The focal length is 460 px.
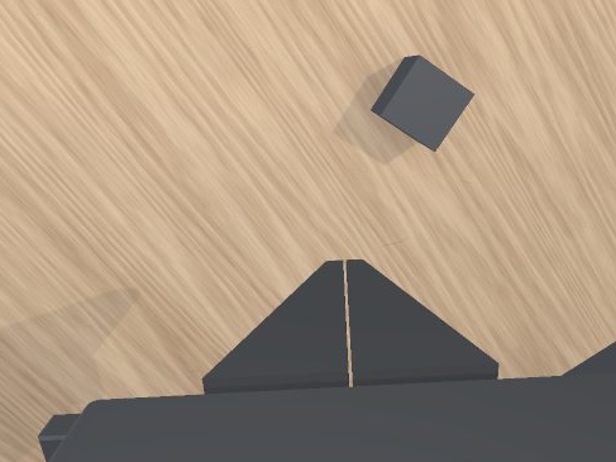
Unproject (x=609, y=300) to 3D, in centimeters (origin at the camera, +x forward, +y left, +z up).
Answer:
(34.9, -23.3, -5.4)

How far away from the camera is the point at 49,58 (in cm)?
28.5

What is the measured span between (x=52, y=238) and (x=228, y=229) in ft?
0.377

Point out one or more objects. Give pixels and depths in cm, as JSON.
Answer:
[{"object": "cube", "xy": [423, 101], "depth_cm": 25.8}]

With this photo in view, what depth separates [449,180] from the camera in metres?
0.314

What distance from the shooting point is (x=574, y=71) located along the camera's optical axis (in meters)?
0.291

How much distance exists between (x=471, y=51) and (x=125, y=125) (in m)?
0.225

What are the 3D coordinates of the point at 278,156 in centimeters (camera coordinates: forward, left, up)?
(30.7, 1.9, 5.0)

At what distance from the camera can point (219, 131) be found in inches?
11.84

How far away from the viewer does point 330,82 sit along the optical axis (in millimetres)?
292

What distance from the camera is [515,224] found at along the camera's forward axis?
1.070 ft

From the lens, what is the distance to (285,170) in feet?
1.017

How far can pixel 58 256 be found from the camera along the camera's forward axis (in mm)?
327
